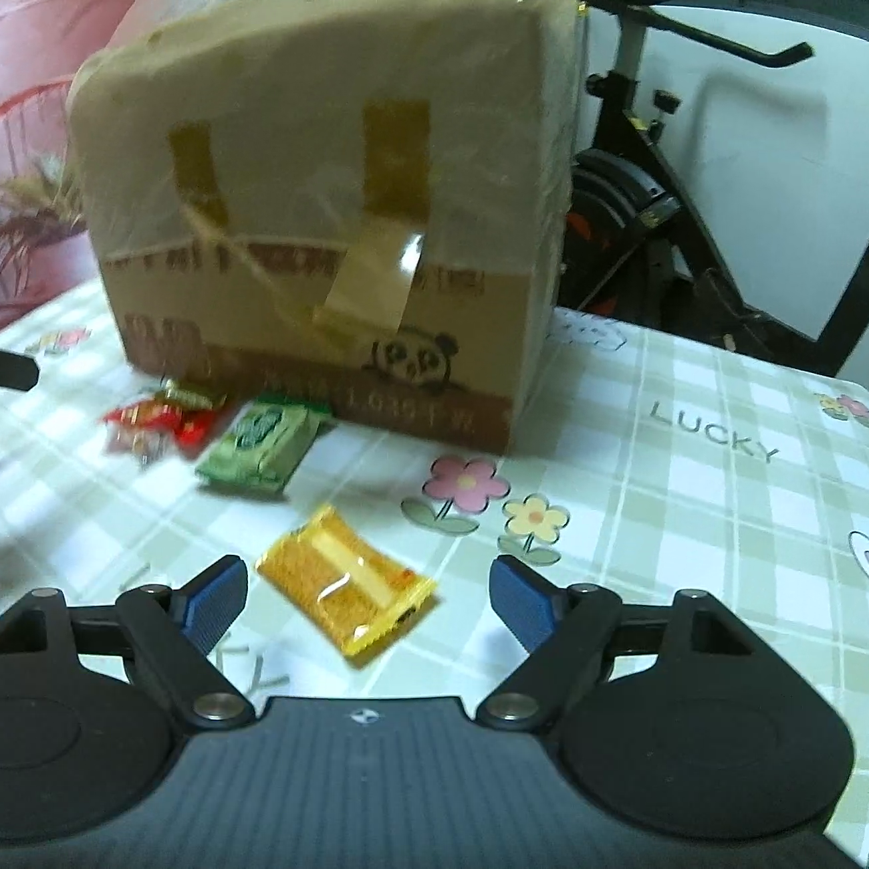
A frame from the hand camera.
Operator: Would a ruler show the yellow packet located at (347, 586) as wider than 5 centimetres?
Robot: No.
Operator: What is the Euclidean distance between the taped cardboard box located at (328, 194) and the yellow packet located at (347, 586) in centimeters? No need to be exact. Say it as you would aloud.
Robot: Sixteen centimetres.
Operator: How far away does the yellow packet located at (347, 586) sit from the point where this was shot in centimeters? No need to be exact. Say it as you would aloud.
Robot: Nineteen centimetres.
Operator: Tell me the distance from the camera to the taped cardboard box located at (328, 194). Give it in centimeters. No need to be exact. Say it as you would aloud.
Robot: Twenty centimetres.
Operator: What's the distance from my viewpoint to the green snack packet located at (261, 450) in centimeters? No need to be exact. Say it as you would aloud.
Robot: Twenty-four centimetres.
